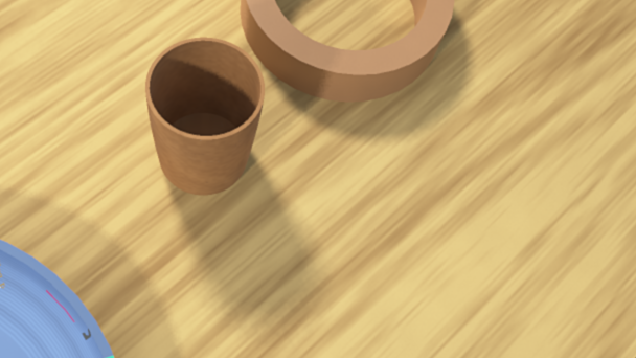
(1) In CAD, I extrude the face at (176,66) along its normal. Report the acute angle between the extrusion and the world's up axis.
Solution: 88 deg.
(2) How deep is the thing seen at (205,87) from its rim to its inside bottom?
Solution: 5.3 centimeters.
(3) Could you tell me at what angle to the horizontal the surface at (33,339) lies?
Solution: 24 deg.
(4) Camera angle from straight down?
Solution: 27 deg.
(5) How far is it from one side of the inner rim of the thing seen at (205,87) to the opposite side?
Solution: 4.4 centimeters.
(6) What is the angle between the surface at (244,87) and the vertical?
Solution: 3 deg.
